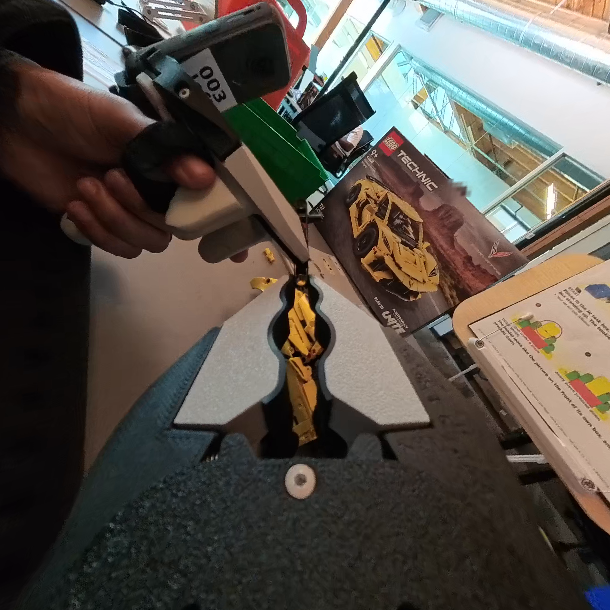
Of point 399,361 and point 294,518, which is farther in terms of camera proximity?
point 399,361

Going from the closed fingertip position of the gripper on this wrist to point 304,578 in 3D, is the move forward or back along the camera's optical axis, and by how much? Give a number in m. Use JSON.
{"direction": "back", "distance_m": 0.113}

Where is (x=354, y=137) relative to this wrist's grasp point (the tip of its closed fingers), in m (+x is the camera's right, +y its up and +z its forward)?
(0.634, 2.122, 3.104)

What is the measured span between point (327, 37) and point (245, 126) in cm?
546.6

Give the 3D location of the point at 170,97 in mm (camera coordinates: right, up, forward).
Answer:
(-69, 106, 131)

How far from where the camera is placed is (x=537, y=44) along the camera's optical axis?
102.14 inches

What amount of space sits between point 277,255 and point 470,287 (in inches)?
13.74

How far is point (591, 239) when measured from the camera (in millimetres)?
2861

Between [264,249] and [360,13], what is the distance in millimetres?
6451

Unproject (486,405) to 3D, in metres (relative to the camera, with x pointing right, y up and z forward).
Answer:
(2.205, -1.227, 3.113)

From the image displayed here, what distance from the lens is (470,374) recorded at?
3433 mm

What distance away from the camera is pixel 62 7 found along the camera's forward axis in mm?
145

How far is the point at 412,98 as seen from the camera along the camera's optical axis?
465.0cm

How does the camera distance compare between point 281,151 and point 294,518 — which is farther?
point 281,151

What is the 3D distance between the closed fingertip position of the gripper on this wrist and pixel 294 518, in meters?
0.120

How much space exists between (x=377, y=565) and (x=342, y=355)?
0.050 meters

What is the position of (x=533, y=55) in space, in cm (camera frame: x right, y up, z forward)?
(286.5, 313.2, 321.2)

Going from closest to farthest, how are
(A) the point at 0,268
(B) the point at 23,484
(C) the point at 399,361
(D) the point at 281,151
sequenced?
(C) the point at 399,361
(B) the point at 23,484
(A) the point at 0,268
(D) the point at 281,151

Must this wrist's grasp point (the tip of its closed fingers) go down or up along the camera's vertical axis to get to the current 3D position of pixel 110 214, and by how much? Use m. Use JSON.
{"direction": "up", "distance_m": 0.039}

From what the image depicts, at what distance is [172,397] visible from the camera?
0.230 ft

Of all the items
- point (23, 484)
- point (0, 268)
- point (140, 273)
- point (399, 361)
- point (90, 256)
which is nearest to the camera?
point (399, 361)

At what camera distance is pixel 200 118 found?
12.9cm

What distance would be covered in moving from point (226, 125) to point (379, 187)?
50.0 cm

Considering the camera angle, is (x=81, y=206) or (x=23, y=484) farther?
(x=81, y=206)

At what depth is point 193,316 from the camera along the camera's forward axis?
0.773 feet

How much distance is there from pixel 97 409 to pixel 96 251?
12.9 cm

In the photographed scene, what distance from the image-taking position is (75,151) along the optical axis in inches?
5.94
